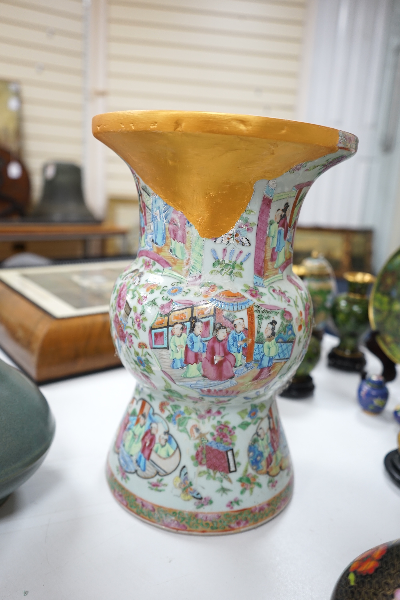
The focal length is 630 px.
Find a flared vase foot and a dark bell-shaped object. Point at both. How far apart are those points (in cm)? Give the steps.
Flared vase foot: at (200, 464), depth ≈ 57.5 cm
Dark bell-shaped object: at (61, 196), depth ≈ 210.8 cm
Offset in the image plane ≈ 68.1 cm
Depth offset = 210.8 - 57.5 = 153.3 cm
Total distance = √(offset in the image plane² + depth offset²) = √(68.1² + 153.3²) = 167.7 cm
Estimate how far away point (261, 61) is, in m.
2.347
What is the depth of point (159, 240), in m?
0.563
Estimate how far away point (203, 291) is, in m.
0.539
